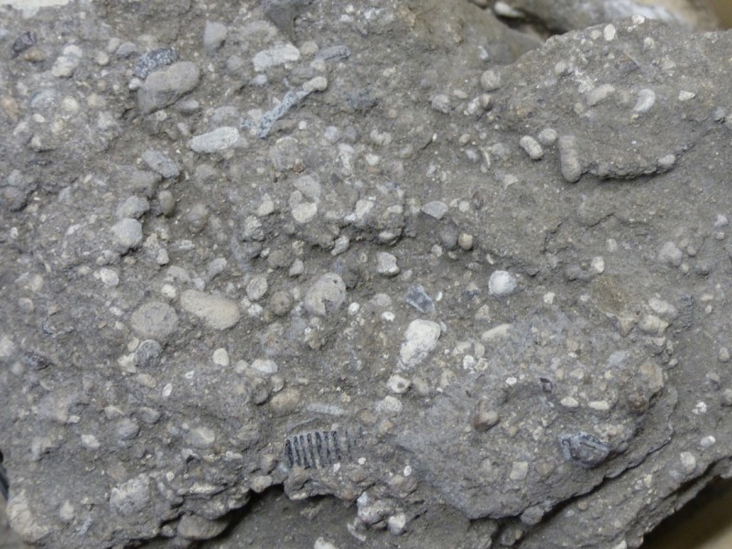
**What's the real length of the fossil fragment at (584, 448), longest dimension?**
At its longest, the fossil fragment at (584, 448) measures roughly 1cm.

